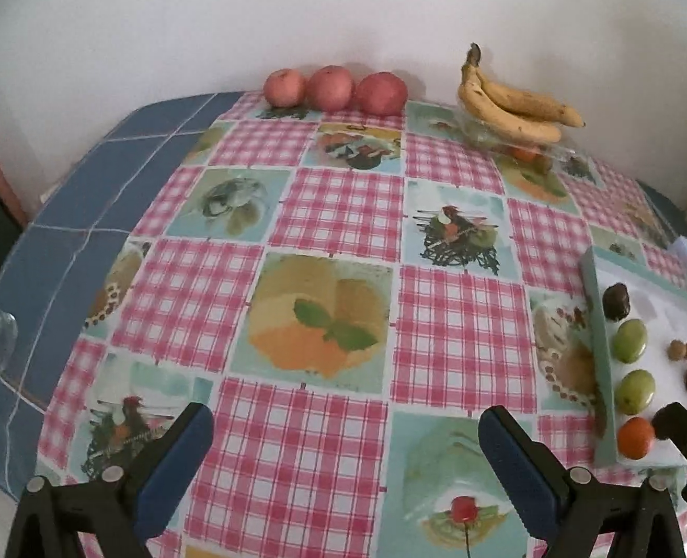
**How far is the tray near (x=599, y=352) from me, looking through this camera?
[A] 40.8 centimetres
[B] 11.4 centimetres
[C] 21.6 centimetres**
C

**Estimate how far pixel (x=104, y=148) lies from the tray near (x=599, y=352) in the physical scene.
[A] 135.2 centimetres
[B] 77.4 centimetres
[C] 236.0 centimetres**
B

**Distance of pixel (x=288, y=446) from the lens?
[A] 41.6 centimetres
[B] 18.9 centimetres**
B

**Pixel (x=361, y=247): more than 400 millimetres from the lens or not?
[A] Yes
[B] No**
B

